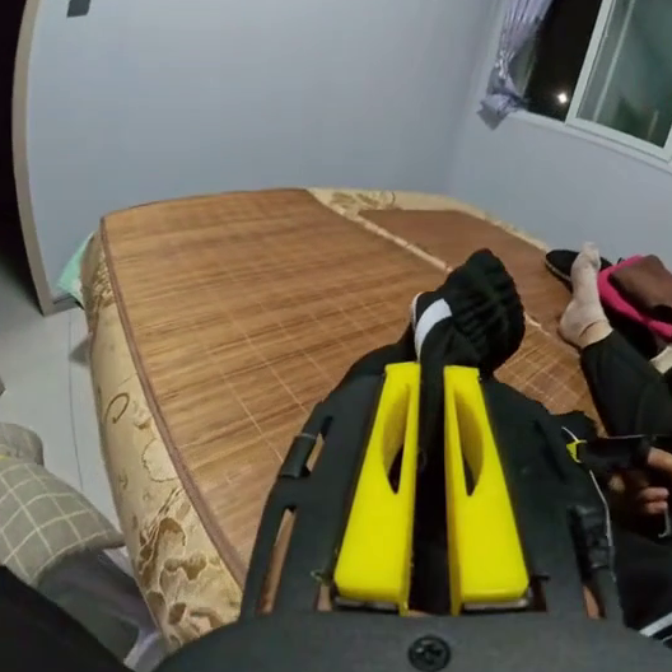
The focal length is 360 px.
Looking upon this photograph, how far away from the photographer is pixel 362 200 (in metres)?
1.631

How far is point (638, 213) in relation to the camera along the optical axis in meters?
1.745

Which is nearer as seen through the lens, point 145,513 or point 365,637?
point 365,637

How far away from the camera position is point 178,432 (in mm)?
500

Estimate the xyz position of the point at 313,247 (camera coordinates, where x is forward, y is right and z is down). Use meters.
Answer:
(1.106, -0.074, -0.270)

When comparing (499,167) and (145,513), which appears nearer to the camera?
(145,513)

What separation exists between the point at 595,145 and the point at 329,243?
2189mm

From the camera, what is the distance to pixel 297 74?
184.1cm

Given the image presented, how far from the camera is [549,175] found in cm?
223.4

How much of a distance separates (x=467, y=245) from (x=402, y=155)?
1.612m

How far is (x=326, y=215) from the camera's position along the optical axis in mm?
1377

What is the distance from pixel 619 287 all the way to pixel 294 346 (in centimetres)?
93.7

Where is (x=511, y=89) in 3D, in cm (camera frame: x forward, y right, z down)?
(225.6, 123.4, -200.4)

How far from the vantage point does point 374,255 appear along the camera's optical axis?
1.119m

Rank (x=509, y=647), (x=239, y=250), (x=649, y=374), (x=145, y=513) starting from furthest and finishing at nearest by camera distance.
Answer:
(x=239, y=250) → (x=649, y=374) → (x=145, y=513) → (x=509, y=647)

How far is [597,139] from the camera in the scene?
73.14 inches

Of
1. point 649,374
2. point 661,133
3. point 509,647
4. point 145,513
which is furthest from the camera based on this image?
point 661,133

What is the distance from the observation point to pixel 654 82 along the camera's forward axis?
56.18 inches

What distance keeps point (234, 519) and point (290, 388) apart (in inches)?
9.77

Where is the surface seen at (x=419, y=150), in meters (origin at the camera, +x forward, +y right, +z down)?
(2.634, 0.591, -1.490)

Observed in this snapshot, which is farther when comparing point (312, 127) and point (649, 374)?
point (312, 127)

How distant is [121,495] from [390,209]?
150.2 centimetres

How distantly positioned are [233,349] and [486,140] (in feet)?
9.475
